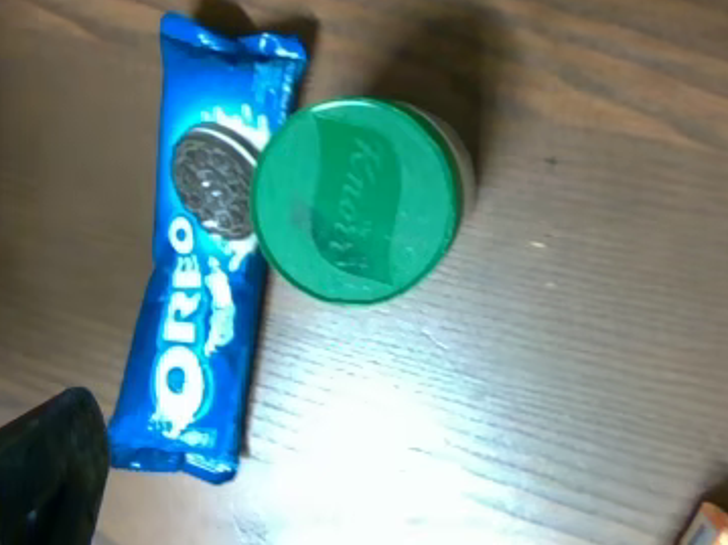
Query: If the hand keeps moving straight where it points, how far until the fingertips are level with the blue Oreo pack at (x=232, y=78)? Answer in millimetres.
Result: Around 187 millimetres.
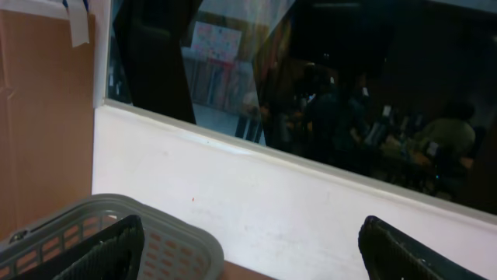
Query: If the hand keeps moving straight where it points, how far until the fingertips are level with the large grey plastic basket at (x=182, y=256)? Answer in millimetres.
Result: Around 259 millimetres.
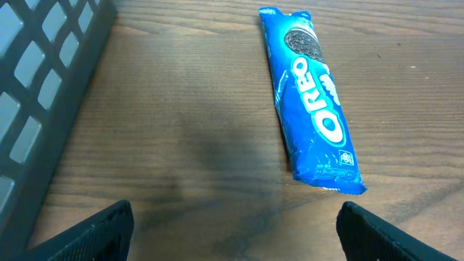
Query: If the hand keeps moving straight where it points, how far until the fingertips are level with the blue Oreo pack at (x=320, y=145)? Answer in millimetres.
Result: Around 81 millimetres.
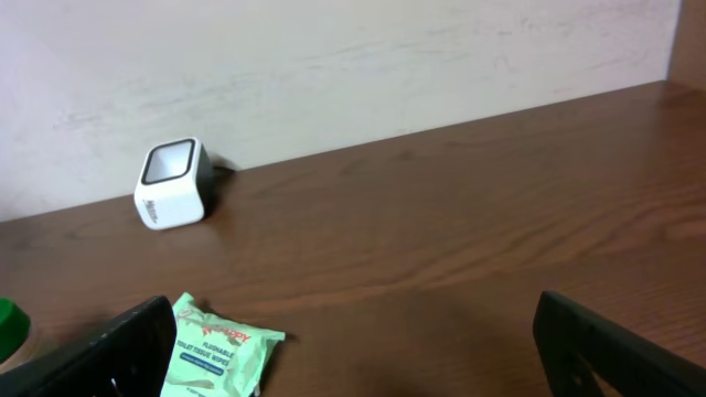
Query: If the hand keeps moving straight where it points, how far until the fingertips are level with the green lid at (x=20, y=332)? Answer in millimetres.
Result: Around 133 millimetres.
